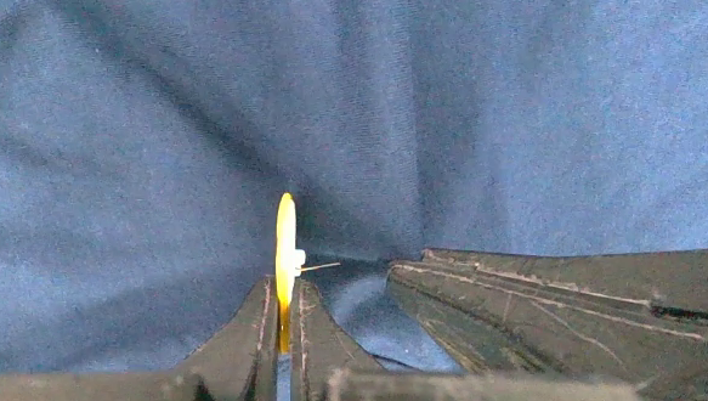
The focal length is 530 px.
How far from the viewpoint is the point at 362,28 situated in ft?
0.486

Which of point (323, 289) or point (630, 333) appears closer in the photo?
point (630, 333)

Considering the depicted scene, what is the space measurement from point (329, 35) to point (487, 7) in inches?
1.81

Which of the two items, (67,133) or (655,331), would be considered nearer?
(655,331)

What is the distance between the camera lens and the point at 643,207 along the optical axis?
18.7 cm

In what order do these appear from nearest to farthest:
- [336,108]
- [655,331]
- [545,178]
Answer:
[655,331] < [336,108] < [545,178]

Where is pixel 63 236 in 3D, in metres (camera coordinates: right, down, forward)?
(-0.080, 0.010, 0.136)

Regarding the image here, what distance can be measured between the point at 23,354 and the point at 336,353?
0.118m

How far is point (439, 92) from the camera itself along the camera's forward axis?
158 mm

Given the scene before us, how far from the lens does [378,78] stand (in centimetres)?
15.3

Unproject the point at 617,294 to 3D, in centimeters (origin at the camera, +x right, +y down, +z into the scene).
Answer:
(4.2, 1.5, 9.0)

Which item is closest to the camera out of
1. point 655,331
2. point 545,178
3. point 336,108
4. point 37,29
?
point 655,331

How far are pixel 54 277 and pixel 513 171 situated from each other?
143 millimetres

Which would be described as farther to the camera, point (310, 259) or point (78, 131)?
point (310, 259)

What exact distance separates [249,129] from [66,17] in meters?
0.054

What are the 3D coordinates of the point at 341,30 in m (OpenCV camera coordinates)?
(-0.004, -0.046, 0.147)

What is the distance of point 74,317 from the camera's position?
0.149 meters

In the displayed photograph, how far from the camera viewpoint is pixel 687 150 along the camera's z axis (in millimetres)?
186

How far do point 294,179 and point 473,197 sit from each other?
0.186ft

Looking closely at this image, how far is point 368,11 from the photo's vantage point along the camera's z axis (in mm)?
147

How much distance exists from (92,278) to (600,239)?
0.539 ft

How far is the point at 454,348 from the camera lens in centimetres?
11.9

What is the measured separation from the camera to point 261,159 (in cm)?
14.9
